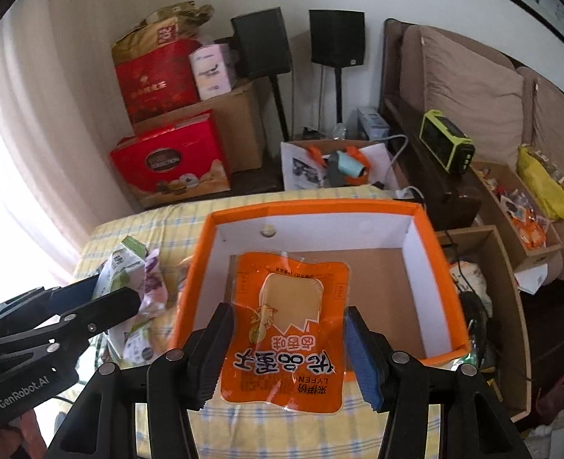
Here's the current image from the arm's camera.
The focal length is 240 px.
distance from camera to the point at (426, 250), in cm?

About 22.6 centimetres.

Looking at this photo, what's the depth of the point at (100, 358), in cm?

It's roughly 21.5 centimetres from the lens.

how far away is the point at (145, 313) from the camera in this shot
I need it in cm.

Looks like 26.1 centimetres.

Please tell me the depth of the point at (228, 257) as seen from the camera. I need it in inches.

12.2 inches, roughly.

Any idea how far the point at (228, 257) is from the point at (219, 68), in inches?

Best guess: 22.1 inches.

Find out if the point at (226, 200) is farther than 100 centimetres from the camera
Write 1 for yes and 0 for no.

0

